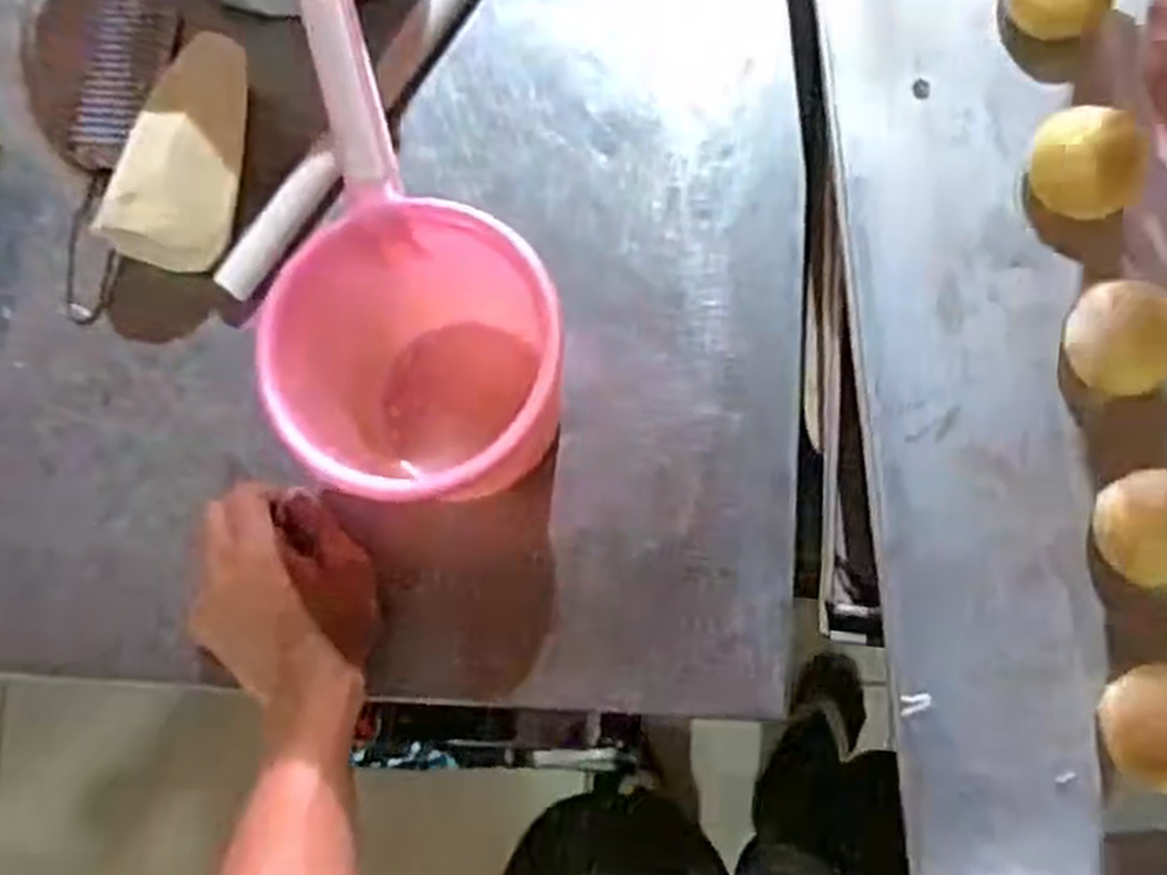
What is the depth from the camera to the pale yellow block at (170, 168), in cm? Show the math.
Opposite edges: (233, 39), (146, 265)
True size parallel to the image plane: about 14.0 cm
Size in the image = sqrt((233 - 146)^2 + (265 - 39)^2) = 242 px
Focal length: about 1050 px
Depth = focal length * true size / size in the image = 1050 * 14.0 / 242 = 60.7 cm
